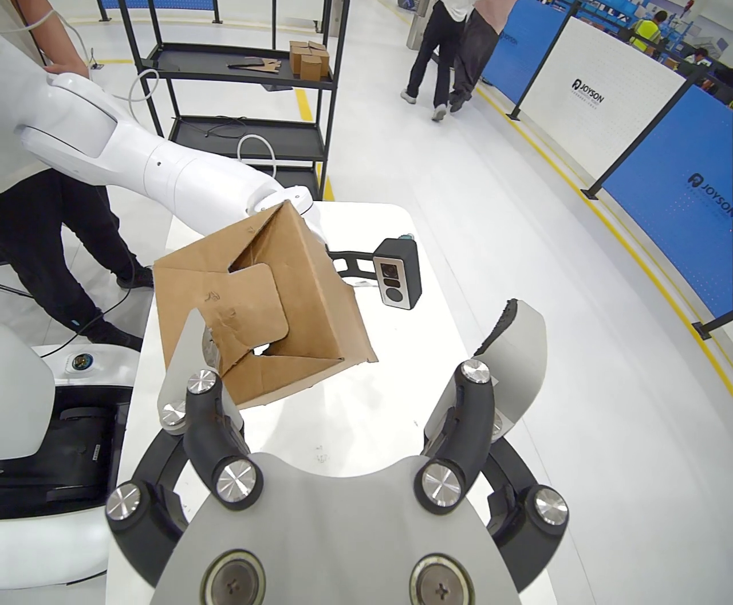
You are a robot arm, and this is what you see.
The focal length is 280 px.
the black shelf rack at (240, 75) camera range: 1.09 metres
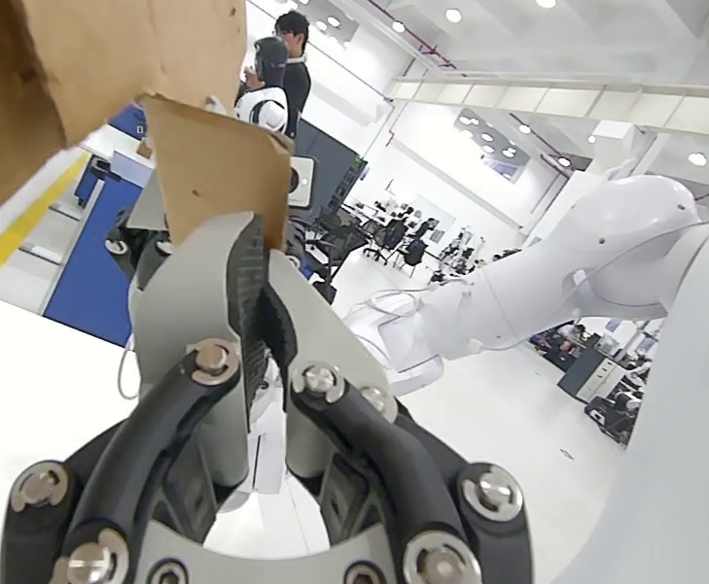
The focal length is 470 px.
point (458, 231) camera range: 6.94 metres
